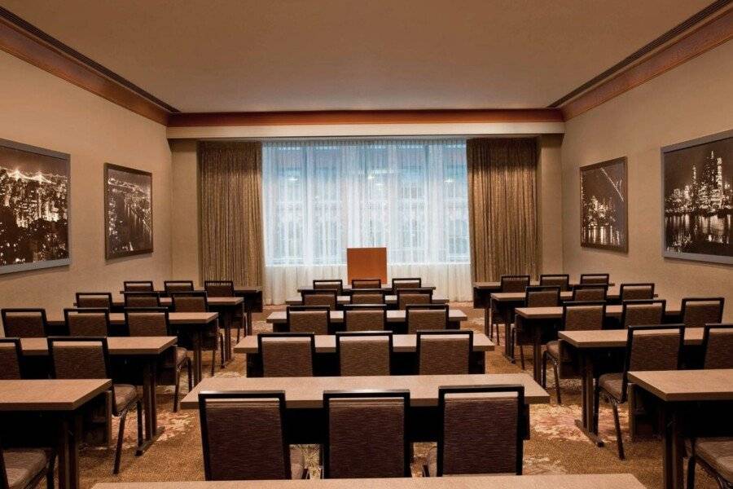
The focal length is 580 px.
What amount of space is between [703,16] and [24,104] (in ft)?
22.3

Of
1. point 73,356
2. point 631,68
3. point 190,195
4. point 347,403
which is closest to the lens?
point 347,403

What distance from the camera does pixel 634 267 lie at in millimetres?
7562

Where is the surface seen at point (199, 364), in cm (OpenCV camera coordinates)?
(-153, 110, 533)

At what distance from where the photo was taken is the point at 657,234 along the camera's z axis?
6.97 m

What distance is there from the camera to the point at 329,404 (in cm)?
224

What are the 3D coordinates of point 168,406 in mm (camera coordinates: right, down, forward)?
(-1709, 1399, 5043)

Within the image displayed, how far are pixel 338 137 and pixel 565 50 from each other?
4.55m

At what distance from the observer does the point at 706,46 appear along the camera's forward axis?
589 cm

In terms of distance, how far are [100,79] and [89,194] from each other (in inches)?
59.3

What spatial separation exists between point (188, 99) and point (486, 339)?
672 cm

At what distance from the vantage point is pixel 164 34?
19.1 ft

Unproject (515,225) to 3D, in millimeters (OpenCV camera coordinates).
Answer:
(2763, -354, 10773)

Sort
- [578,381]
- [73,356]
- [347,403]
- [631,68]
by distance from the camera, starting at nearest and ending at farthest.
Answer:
[347,403] → [73,356] → [578,381] → [631,68]

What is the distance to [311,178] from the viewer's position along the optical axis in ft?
36.0

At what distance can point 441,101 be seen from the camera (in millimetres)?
9281

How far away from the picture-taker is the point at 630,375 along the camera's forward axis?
293 cm

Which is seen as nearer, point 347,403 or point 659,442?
point 347,403

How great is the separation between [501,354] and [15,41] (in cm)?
609

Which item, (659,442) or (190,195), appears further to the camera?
(190,195)

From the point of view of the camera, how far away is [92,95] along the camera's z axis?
24.4 ft

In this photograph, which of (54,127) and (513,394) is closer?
(513,394)

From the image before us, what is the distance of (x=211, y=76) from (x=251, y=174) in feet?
10.9
